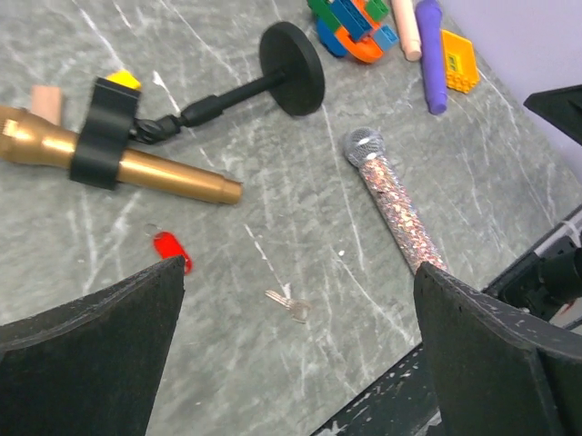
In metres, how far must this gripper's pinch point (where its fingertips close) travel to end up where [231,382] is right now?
0.257

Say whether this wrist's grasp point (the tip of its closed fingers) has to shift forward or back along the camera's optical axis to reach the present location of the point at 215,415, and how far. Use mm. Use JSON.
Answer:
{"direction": "forward", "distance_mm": 198}

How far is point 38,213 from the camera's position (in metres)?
0.370

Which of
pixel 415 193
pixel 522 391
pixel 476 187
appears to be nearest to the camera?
pixel 522 391

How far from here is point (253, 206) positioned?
1.454ft

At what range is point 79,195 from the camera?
0.388 metres

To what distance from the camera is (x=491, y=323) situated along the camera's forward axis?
8.4 centimetres

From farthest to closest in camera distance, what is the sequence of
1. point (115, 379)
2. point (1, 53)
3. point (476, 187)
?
1. point (476, 187)
2. point (1, 53)
3. point (115, 379)

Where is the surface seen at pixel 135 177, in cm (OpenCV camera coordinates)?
(-14.7, -3.8, 38.3)

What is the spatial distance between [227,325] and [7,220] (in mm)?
217

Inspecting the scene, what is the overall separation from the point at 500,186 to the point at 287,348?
43.0cm

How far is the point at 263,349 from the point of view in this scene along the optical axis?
0.383 metres

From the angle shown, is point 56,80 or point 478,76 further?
point 478,76

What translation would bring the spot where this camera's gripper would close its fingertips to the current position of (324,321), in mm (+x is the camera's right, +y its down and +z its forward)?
(33, 91, 264)

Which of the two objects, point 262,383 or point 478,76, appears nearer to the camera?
point 262,383

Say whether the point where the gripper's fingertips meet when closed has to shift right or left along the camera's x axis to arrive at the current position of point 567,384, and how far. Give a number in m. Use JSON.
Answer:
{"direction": "right", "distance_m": 0.039}

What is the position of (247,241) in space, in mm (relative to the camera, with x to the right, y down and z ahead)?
(-45, 25, 424)

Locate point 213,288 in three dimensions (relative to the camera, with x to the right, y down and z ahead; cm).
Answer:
(-7.6, 7.0, 39.2)

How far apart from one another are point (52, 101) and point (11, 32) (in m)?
0.110

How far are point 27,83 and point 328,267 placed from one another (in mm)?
371

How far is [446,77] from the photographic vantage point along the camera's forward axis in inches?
25.02

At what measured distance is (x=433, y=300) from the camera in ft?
0.400

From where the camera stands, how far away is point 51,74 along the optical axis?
17.00 inches

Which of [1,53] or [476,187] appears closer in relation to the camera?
[1,53]

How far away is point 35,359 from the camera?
0.240 feet

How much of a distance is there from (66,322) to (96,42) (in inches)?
18.73

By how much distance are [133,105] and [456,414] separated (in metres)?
0.371
